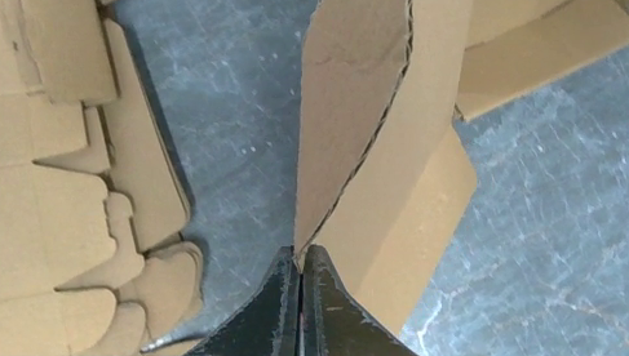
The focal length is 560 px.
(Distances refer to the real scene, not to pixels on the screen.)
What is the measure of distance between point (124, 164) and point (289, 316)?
13.06 inches

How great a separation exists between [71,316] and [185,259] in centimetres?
8.7

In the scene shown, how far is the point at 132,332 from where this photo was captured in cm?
38.9

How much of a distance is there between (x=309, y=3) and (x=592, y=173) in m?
0.28

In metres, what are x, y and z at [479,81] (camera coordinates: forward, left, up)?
(0.444, -0.131, 0.076)

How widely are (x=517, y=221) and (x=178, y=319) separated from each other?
0.28m

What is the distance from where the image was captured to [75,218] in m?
0.38

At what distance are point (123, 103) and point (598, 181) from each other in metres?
0.40

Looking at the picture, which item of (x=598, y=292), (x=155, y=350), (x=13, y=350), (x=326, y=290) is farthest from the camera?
(x=598, y=292)

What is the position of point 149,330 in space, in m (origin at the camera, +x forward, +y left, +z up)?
(0.398, 0.119, -0.110)

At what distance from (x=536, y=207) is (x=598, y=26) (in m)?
0.16

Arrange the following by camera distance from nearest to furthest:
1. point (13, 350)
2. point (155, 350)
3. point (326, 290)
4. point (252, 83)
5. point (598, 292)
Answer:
point (326, 290) → point (13, 350) → point (155, 350) → point (252, 83) → point (598, 292)

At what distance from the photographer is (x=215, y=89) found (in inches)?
17.29

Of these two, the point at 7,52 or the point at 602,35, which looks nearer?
the point at 7,52

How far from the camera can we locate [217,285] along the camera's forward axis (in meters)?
0.43

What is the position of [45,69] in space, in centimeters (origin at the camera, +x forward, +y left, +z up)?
(35.5, 17.2, 7.0)

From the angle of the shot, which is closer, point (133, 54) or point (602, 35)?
point (133, 54)

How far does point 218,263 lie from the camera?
0.43 metres

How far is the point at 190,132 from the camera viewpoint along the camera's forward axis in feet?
1.42

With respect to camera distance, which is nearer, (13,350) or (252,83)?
(13,350)

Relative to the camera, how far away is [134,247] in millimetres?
393

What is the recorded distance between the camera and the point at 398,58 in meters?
0.11

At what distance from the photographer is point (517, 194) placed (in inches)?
18.60
